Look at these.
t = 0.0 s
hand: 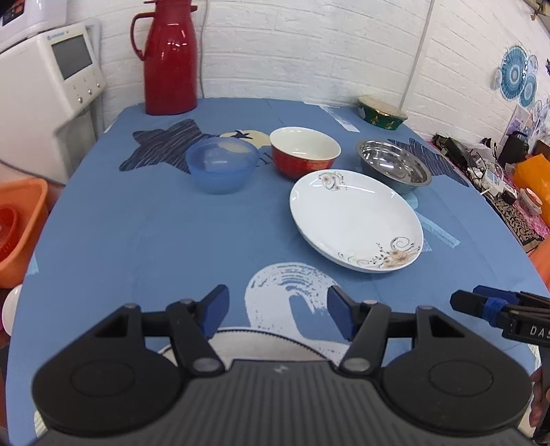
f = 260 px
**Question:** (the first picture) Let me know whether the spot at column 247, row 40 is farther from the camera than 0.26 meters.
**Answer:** Yep

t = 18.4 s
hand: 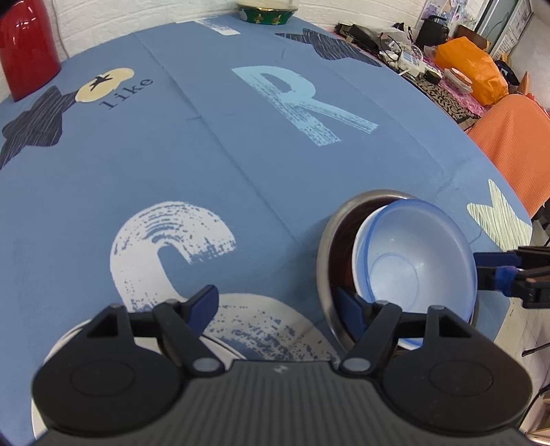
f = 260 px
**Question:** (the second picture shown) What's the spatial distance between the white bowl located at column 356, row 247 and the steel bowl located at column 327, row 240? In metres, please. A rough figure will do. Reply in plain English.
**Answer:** The direct distance between the white bowl located at column 356, row 247 and the steel bowl located at column 327, row 240 works out to 0.02 meters.

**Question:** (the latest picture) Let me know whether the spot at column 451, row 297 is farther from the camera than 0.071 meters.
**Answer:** Yep

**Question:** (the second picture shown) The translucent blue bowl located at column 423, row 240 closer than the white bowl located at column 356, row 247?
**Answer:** Nope

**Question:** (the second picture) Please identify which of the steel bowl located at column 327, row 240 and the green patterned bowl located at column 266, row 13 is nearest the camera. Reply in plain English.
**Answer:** Comparing how far the steel bowl located at column 327, row 240 and the green patterned bowl located at column 266, row 13 are from the camera, the nearer is the steel bowl.

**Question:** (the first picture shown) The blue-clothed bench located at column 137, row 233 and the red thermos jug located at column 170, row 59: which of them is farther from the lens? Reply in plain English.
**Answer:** For the blue-clothed bench located at column 137, row 233 versus the red thermos jug located at column 170, row 59, the deeper object is the red thermos jug.

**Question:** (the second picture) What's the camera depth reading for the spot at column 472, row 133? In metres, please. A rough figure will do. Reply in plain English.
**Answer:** The camera sees the spot at column 472, row 133 at a depth of 0.66 meters.

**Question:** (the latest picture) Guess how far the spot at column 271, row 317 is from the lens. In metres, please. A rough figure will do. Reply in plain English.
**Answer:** The distance from the camera to the spot at column 271, row 317 is 0.17 meters.

